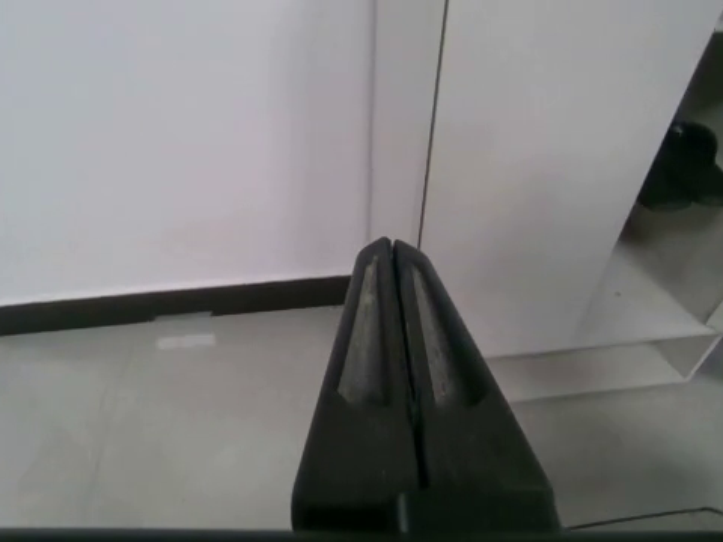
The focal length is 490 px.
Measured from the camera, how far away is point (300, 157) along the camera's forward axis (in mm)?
642

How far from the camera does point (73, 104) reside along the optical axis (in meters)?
0.557

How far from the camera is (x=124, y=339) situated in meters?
0.742

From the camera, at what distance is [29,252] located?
0.675m

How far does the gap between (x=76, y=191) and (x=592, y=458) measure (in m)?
0.753

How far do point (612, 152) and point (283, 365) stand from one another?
50.1 centimetres

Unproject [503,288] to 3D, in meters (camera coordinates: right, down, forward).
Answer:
(0.153, 0.019, 0.533)

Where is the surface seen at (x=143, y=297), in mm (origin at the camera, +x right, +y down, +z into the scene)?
(-333, 40, 744)

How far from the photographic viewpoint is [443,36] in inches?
14.03

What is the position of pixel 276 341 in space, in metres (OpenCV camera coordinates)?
(-0.131, 0.107, 0.751)

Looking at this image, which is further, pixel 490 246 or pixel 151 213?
pixel 151 213

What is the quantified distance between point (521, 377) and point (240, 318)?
438 millimetres

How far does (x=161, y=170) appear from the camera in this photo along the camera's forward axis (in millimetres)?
626

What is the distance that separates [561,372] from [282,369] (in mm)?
407

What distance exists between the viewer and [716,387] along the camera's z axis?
2.362 ft

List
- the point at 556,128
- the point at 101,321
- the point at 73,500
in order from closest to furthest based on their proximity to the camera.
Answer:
the point at 556,128 → the point at 73,500 → the point at 101,321

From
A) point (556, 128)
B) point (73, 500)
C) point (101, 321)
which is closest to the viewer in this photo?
point (556, 128)

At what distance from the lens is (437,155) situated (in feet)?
1.354

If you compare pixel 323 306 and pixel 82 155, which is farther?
pixel 323 306

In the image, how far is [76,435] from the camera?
627mm

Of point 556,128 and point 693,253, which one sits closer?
point 556,128

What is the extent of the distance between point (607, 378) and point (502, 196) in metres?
0.411

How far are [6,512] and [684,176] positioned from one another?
860mm
